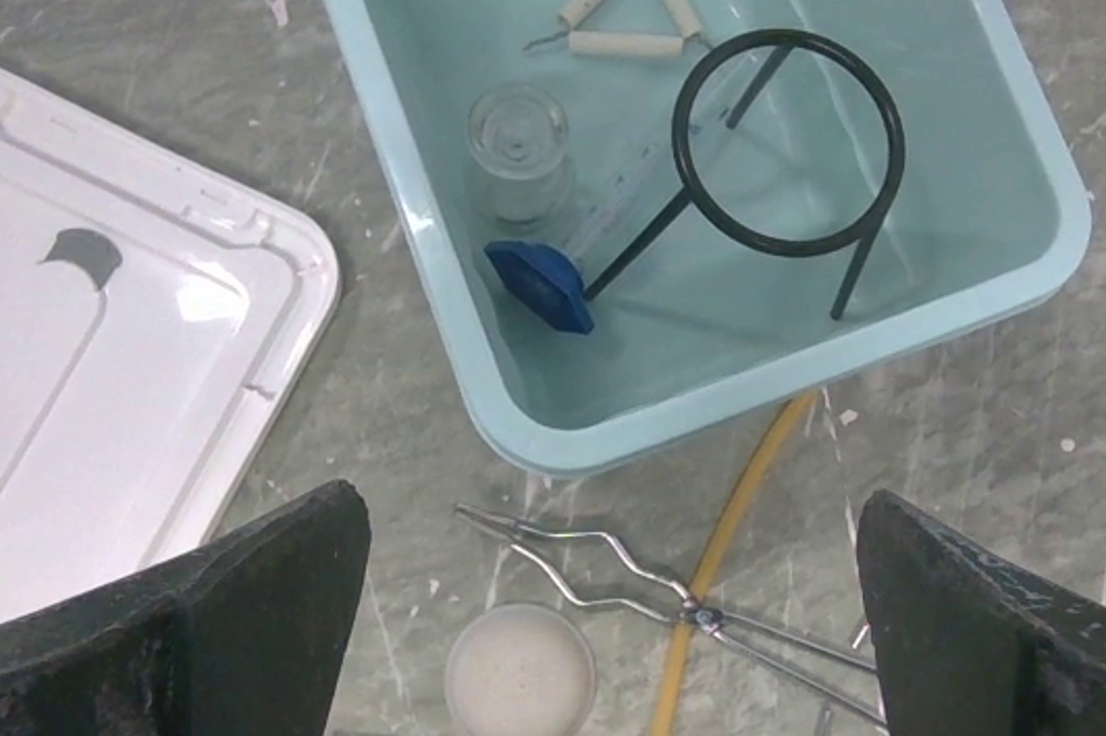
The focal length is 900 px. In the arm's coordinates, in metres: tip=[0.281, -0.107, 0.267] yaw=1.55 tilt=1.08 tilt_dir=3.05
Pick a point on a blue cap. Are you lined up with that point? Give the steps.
Blue cap: at (541, 279)
Going straight down, the gripper lands at: (554, 538)
Gap right in the image ≈ -0.010 m
Gap up in the image ≈ 0.106 m
Image right, in the arm's axes = (cos(yaw), sin(yaw)) = (cos(1.55), sin(1.55)) = (0.021, 1.000)
Image up, in the arm's axes = (-sin(yaw), cos(yaw)) = (-1.000, 0.021)
Move = gap right · image right + gap up · image up = -0.010 · (0.021, 1.000) + 0.106 · (-1.000, 0.021) = (-0.106, -0.008) m
Target = tip + move = (0.281, -0.107) + (-0.106, -0.008) = (0.175, -0.115) m
Length of the move = √((-0.106)² + (-0.008)²) = 0.106 m
Lined up (within 0.02 m)? 0.106 ≥ 0.02, so no
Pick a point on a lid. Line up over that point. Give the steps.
Lid: at (50, 300)
Going straight down, the gripper lands at: (554, 538)
Gap right in the image ≈ -0.222 m
Gap up in the image ≈ 0.097 m
Image right, in the arm's axes = (cos(yaw), sin(yaw)) = (cos(1.55), sin(1.55)) = (0.021, 1.000)
Image up, in the arm's axes = (-sin(yaw), cos(yaw)) = (-1.000, 0.021)
Move = gap right · image right + gap up · image up = -0.222 · (0.021, 1.000) + 0.097 · (-1.000, 0.021) = (-0.102, -0.220) m
Target = tip + move = (0.281, -0.107) + (-0.102, -0.220) = (0.179, -0.327) m
Length of the move = √((-0.102)² + (-0.220)²) = 0.242 m
Already lined up (within 0.02 m)? 0.242 ≥ 0.02, so no
